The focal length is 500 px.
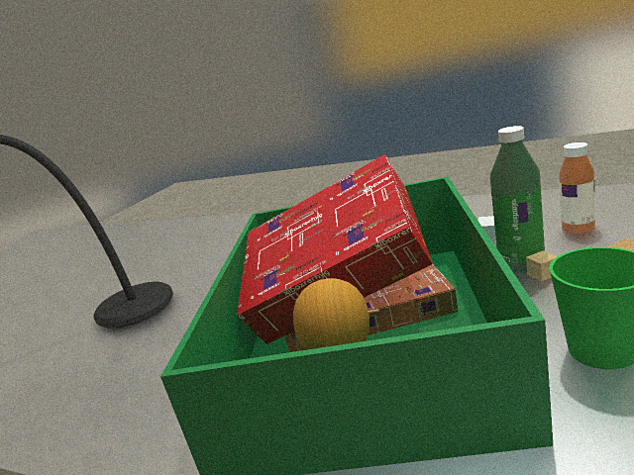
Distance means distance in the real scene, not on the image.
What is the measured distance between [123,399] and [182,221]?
72.5 centimetres

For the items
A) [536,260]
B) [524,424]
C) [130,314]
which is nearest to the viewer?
[524,424]

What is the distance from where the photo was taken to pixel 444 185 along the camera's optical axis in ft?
2.399

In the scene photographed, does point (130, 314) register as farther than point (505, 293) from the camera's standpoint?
Yes

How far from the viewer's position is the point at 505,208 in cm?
64.4

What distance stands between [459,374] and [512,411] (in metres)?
0.056

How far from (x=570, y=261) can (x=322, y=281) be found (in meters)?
0.254

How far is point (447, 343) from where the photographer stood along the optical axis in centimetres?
37.6

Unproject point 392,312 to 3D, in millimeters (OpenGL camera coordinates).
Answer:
(91, -90, -599)

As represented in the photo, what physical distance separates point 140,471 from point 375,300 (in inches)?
12.37

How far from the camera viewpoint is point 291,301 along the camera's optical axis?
555 millimetres

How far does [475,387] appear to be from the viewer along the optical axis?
1.276 feet

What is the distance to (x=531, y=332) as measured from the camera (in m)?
0.367

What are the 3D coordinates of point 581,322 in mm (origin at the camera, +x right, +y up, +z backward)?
(242, -78, -459)

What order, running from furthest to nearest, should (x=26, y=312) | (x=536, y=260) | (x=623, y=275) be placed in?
(x=26, y=312), (x=536, y=260), (x=623, y=275)

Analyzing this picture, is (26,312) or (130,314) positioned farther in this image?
(26,312)

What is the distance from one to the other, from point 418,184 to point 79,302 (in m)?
0.644

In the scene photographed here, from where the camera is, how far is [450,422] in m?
0.403

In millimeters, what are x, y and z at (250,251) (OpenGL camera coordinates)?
(-88, -19, -656)

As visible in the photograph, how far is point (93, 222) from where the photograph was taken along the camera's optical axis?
2.544ft

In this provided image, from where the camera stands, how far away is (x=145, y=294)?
0.838m

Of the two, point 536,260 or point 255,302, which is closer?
point 255,302

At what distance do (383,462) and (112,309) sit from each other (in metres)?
0.553
